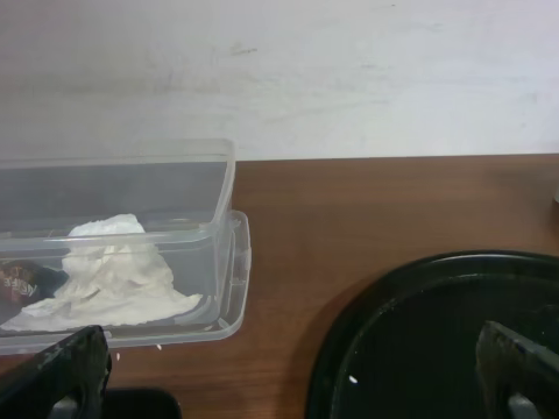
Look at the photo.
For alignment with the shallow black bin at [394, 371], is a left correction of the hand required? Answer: No.
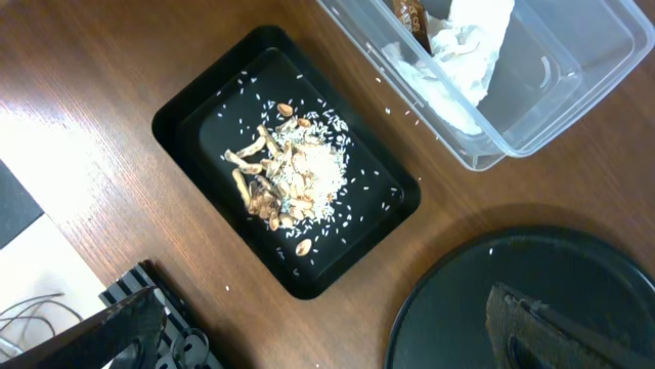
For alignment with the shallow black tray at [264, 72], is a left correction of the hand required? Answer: Yes.
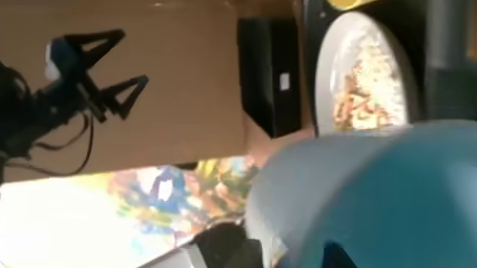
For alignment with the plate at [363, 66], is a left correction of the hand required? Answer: No.
